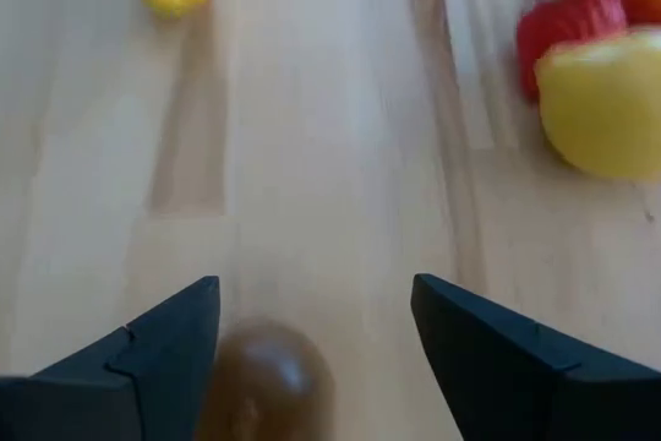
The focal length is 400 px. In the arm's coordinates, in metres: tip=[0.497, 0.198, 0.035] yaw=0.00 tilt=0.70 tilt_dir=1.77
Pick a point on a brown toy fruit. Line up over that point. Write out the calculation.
Brown toy fruit: at (268, 404)
Going straight down, the gripper lands at: (330, 302)
Gap right in the picture ≈ -0.022 m
Gap up in the picture ≈ -0.034 m
Picture right, in the arm's axes = (cos(yaw), sin(yaw)) = (cos(0.00), sin(0.00)) = (1.000, 0.000)
Picture up, in the arm's axes = (-sin(yaw), cos(yaw)) = (0.000, 1.000)
Move = gap right × picture right + gap up × picture up = -0.022 × (1.000, 0.000) + (-0.034) × (0.000, 1.000) = (-0.022, -0.034) m
Goal = tip + move = (0.497, 0.198) + (-0.022, -0.034) = (0.475, 0.164) m
Length of the move = √((-0.022)² + (-0.034)²) = 0.040 m
Already lined up (within 0.02 m)? 0.040 ≥ 0.02, so no
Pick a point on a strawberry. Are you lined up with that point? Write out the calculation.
Strawberry: at (575, 22)
Going straight down, the gripper lands at: (330, 302)
Gap right in the picture ≈ 0.087 m
Gap up in the picture ≈ 0.089 m
Picture right, in the arm's axes = (cos(yaw), sin(yaw)) = (cos(0.00), sin(0.00)) = (1.000, 0.000)
Picture up, in the arm's axes = (-sin(yaw), cos(yaw)) = (0.000, 1.000)
Move = gap right × picture right + gap up × picture up = 0.087 × (1.000, 0.000) + 0.089 × (0.000, 1.000) = (0.087, 0.089) m
Goal = tip + move = (0.497, 0.198) + (0.087, 0.089) = (0.584, 0.287) m
Length of the move = √(0.087² + 0.089²) = 0.124 m
Lined up (within 0.02 m)? 0.124 ≥ 0.02, so no
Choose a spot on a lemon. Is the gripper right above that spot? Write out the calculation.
Lemon: at (602, 79)
Going straight down, the gripper lands at: (330, 302)
Gap right in the picture ≈ 0.085 m
Gap up in the picture ≈ 0.061 m
Picture right, in the arm's axes = (cos(yaw), sin(yaw)) = (cos(0.00), sin(0.00)) = (1.000, 0.000)
Picture up, in the arm's axes = (-sin(yaw), cos(yaw)) = (0.000, 1.000)
Move = gap right × picture right + gap up × picture up = 0.085 × (1.000, 0.000) + 0.061 × (0.000, 1.000) = (0.085, 0.061) m
Goal = tip + move = (0.497, 0.198) + (0.085, 0.061) = (0.582, 0.259) m
Length of the move = √(0.085² + 0.061²) = 0.105 m
Lined up (within 0.02 m)? 0.105 ≥ 0.02, so no
